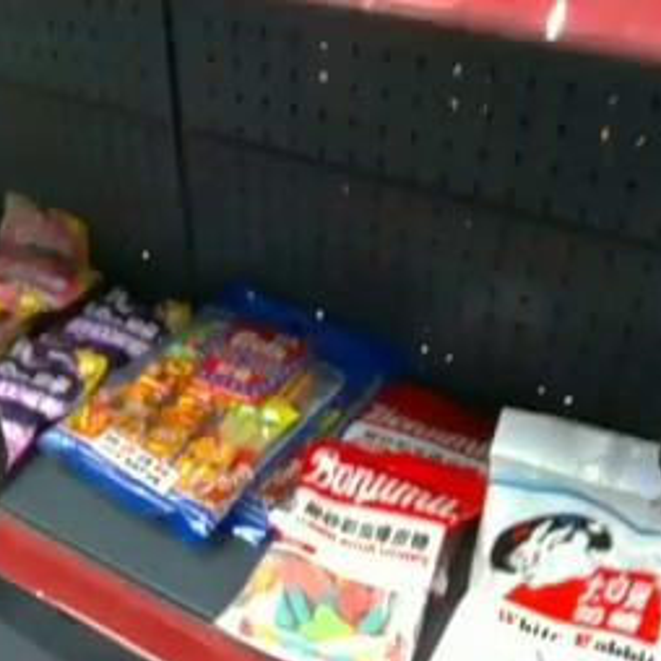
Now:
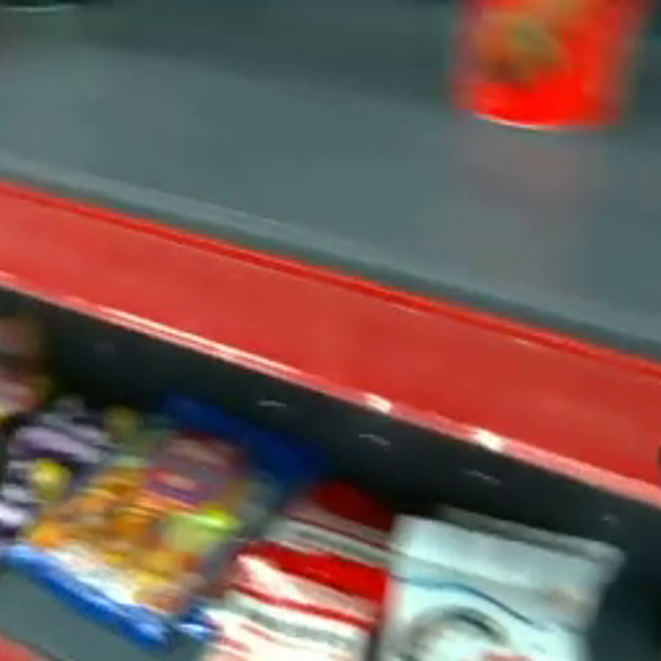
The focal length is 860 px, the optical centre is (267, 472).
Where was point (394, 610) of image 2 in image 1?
[486, 514]
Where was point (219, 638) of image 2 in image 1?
[281, 539]
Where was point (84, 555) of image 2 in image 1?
[126, 445]
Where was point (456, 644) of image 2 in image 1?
[562, 553]
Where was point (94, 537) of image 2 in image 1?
[138, 426]
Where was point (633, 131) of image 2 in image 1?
out of view
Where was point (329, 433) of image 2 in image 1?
[407, 330]
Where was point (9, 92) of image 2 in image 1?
out of view
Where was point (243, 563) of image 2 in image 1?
[307, 458]
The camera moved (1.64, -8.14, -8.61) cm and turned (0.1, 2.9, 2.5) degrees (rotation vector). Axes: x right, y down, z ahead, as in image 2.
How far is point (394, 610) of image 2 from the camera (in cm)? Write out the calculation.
In image 1: (486, 514)
Lens distortion: small
Without the rotation = (486, 514) rotated by (-0.1, -2.9, -2.5) degrees = (442, 506)
Shift in y = 506 - 610 = -104 px
Pixels from centre = 506 - 472 = 34 px
Depth = (focal length * move down - pixels from centre * move ahead) / shift = (860 * (-8.14) - 34 * (-8.61)) / (-104) = (-7000.4 - (-292.74)) / (-104) = -6707.66 / (-104) = 64.5 cm
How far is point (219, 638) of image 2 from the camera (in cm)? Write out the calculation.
In image 1: (281, 539)
Lens distortion: small
Without the rotation = (281, 539) rotated by (-0.1, -2.9, -2.5) degrees = (240, 541)
Shift in y = 541 - 638 = -97 px
Pixels from centre = 541 - 472 = 69 px
Depth = (focal length * move down - pixels from centre * move ahead) / shift = (860 * (-8.14) - 69 * (-8.61)) / (-97) = (-7000.4 - (-594.09)) / (-97) = -6406.31 / (-97) = 66.0 cm
